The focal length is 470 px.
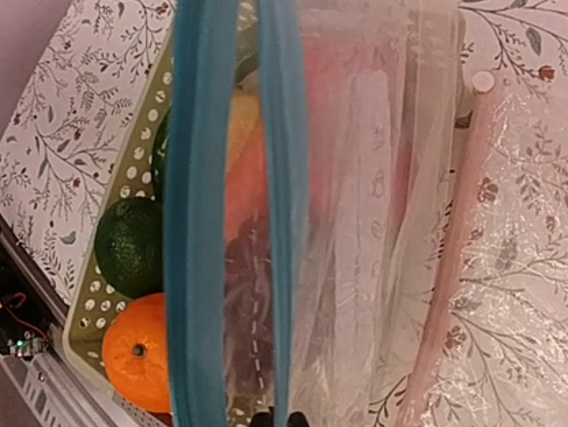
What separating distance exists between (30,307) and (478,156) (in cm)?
45.6

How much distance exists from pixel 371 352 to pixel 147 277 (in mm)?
150

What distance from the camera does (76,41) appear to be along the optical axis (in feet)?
1.680

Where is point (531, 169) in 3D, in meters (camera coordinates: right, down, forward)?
(0.160, -0.026, 0.269)

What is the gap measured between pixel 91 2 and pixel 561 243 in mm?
572

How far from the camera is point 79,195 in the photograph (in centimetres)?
45.1

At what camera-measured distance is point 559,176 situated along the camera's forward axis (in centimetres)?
26.0

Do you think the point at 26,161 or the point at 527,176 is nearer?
the point at 527,176

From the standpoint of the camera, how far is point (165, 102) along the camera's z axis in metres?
0.328

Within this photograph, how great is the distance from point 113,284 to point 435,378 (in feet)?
0.721

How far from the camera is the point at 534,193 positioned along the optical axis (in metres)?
0.266

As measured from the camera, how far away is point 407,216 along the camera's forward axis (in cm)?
29.2

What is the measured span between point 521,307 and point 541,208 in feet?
0.208

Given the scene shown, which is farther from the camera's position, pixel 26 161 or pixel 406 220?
pixel 26 161

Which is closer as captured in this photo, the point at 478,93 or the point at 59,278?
the point at 478,93

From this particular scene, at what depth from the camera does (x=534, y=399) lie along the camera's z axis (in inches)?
9.58

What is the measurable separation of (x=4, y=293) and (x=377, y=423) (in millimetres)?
405

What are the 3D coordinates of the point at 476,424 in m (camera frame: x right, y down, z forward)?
(0.121, 0.134, 0.257)

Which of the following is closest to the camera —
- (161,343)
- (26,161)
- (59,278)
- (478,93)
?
(161,343)

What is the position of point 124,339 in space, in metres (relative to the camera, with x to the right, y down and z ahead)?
(-0.090, 0.072, 0.248)

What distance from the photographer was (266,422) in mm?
87

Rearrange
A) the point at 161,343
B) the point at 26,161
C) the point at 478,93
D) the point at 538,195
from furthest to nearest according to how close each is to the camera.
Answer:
the point at 26,161 > the point at 478,93 > the point at 538,195 > the point at 161,343

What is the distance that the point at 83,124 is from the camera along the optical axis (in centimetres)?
47.1
